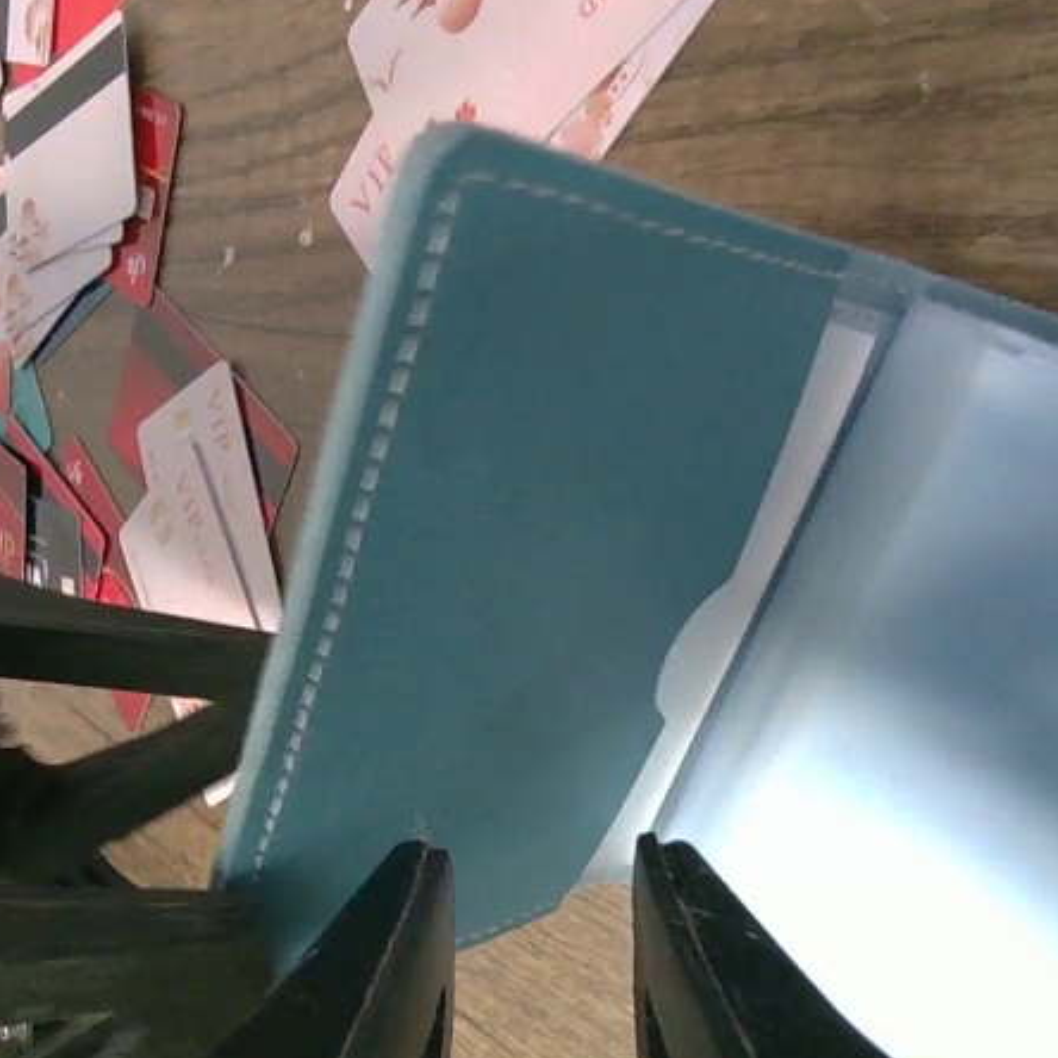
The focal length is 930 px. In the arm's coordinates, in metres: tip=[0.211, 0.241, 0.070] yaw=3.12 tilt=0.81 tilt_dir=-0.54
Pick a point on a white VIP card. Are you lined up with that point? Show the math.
White VIP card: pixel (67, 137)
Spot straight below the gripper: (801, 774)
Error right in the image ≈ -0.232 m
Error up in the image ≈ 0.147 m
Image right, in the arm's axes = (cos(yaw), sin(yaw)) = (cos(3.12), sin(3.12)) = (-1.000, 0.022)
Image up, in the arm's axes = (-sin(yaw), cos(yaw)) = (-0.022, -1.000)
Move = error right · image right + error up · image up = -0.232 · (-1.000, 0.022) + 0.147 · (-0.022, -1.000) = (0.229, -0.152) m
Goal = tip + move = (0.211, 0.241) + (0.229, -0.152) = (0.440, 0.089) m
Distance to move = √(0.229² + (-0.152)²) = 0.275 m
Lined up (within 0.02 m)? 0.275 ≥ 0.02, so no
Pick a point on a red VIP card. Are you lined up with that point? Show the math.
Red VIP card: pixel (158, 117)
Spot straight below the gripper: (801, 774)
Error right in the image ≈ -0.184 m
Error up in the image ≈ 0.141 m
Image right, in the arm's axes = (cos(yaw), sin(yaw)) = (cos(3.12), sin(3.12)) = (-1.000, 0.022)
Image up, in the arm's axes = (-sin(yaw), cos(yaw)) = (-0.022, -1.000)
Move = error right · image right + error up · image up = -0.184 · (-1.000, 0.022) + 0.141 · (-0.022, -1.000) = (0.181, -0.145) m
Goal = tip + move = (0.211, 0.241) + (0.181, -0.145) = (0.392, 0.096) m
Distance to move = √(0.181² + (-0.145)²) = 0.232 m
Lined up (within 0.02 m)? 0.232 ≥ 0.02, so no
